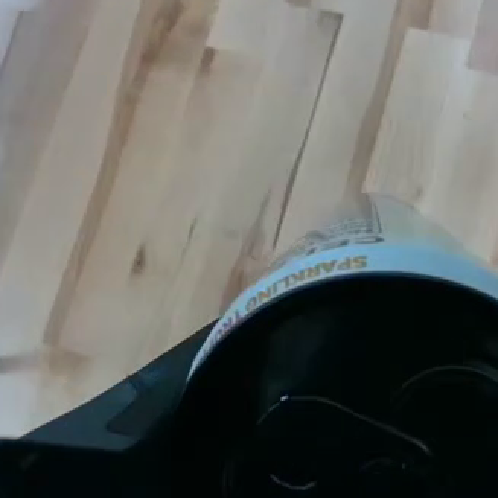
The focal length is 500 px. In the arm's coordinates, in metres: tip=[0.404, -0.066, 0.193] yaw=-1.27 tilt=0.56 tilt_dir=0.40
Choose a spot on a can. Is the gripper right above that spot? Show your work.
Can: at (386, 402)
Going straight down, the gripper lands at: (366, 338)
Error right in the picture: about 0.002 m
Error up in the picture: about -0.011 m
Picture right, in the arm's axes = (cos(yaw), sin(yaw)) = (cos(-1.27), sin(-1.27)) = (0.296, -0.955)
Picture up, in the arm's axes = (-sin(yaw), cos(yaw)) = (0.955, 0.296)
Move = error right * picture right + error up * picture up = 0.002 * (0.296, -0.955) + (-0.011) * (0.955, 0.296) = (-0.010, -0.005) m
New position = tip + move = (0.404, -0.066) + (-0.010, -0.005) = (0.394, -0.071) m
Distance to move = sqrt((-0.010)^2 + (-0.005)^2) = 0.011 m
Lined up (within 0.02 m)? 0.011 < 0.02, so yes
